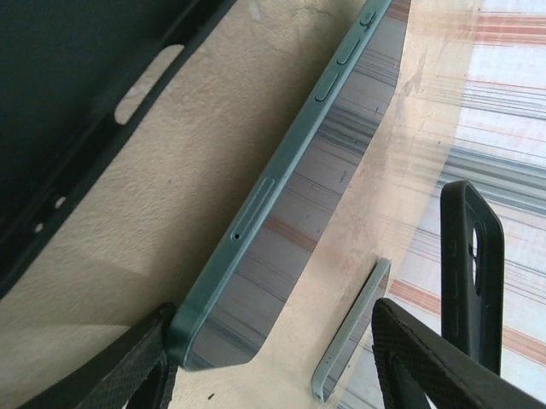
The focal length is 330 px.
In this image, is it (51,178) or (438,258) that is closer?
(51,178)

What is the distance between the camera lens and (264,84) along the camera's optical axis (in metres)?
0.097

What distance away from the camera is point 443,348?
6.6 centimetres

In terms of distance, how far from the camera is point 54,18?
0.047 m

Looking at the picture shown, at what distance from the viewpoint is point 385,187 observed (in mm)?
265

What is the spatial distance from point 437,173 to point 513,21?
22.4 cm

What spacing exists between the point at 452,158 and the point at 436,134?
260mm

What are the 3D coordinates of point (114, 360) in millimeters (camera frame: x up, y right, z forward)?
(-31, -31, 65)

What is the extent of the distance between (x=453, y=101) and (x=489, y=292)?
321 mm

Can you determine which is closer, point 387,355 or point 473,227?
point 387,355

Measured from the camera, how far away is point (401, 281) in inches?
23.44

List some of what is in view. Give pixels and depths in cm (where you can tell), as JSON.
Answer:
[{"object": "empty black case", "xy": [60, 94], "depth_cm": 5.1}, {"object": "phone", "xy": [281, 196]}]

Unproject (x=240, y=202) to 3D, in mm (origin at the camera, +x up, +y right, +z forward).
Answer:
(0, -10, 108)

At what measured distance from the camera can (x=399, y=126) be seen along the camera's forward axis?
0.790 ft

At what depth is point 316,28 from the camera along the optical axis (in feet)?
0.358

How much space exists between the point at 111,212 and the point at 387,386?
81 millimetres

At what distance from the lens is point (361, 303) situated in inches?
12.45

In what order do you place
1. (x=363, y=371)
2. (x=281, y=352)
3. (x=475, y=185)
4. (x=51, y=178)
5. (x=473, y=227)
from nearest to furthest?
(x=51, y=178) < (x=473, y=227) < (x=281, y=352) < (x=363, y=371) < (x=475, y=185)
